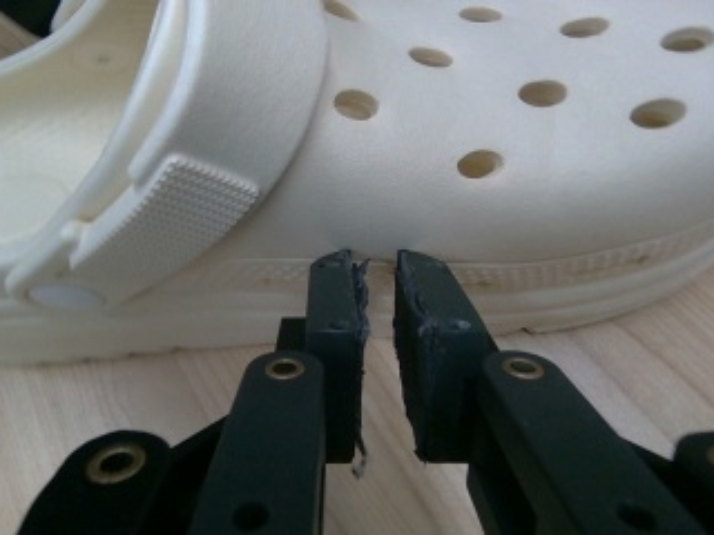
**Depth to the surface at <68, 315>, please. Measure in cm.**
12.5 cm.

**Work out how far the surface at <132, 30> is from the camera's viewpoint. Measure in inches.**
I'd say 6.0 in.

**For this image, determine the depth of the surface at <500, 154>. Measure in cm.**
It's about 9.5 cm away.

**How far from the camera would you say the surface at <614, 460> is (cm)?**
5.7 cm or so.

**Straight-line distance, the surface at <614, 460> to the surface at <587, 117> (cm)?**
7.0 cm

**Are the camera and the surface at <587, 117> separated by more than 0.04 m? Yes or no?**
Yes.

